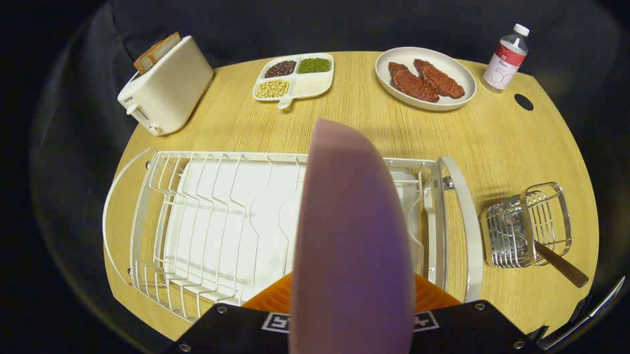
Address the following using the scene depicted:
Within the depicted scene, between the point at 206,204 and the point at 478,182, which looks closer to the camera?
the point at 478,182

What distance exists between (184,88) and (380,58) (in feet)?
1.26

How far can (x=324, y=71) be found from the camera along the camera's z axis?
14.28 inches

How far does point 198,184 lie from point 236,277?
0.520ft

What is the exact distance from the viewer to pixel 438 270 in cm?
15.6

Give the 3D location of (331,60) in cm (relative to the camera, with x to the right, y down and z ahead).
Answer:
(2.4, -25.9, 37.2)

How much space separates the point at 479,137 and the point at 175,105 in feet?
1.72

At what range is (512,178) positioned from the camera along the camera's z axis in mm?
228

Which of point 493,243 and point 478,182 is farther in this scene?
point 478,182

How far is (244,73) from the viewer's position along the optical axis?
42.4 centimetres

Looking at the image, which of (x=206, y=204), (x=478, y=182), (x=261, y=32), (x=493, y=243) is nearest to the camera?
(x=493, y=243)

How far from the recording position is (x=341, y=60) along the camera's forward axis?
394 mm

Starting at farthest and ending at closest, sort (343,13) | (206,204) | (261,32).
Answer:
(261,32) → (343,13) → (206,204)

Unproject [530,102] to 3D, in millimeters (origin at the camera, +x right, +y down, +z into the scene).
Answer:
(458, -186, 273)

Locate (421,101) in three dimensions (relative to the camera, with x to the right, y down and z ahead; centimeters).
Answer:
(15.3, -12.9, 28.0)

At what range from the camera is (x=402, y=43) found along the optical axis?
15.72 inches

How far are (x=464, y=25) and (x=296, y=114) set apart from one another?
45.5 centimetres

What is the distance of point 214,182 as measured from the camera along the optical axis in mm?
293

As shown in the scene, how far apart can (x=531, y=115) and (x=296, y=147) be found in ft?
1.52

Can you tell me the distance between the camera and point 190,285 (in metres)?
0.24

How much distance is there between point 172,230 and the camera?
10.91 inches

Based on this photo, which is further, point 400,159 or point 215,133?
point 215,133

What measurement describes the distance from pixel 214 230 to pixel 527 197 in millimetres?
399
